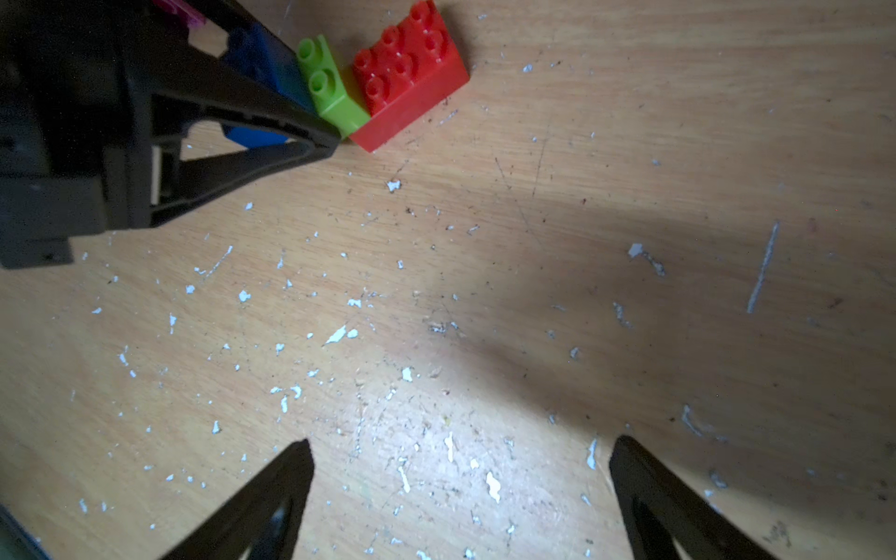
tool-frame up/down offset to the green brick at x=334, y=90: up: 9.5 centimetres
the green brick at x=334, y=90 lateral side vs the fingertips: left
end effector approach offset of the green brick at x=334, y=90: 9.3 centimetres
